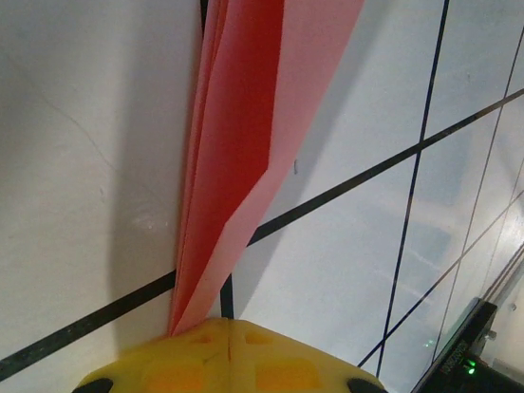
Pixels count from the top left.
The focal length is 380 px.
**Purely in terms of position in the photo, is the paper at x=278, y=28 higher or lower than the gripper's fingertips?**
The paper at x=278, y=28 is higher in the photo.

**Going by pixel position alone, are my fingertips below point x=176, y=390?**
No.

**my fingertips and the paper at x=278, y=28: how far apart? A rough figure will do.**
Distance is 7 cm.

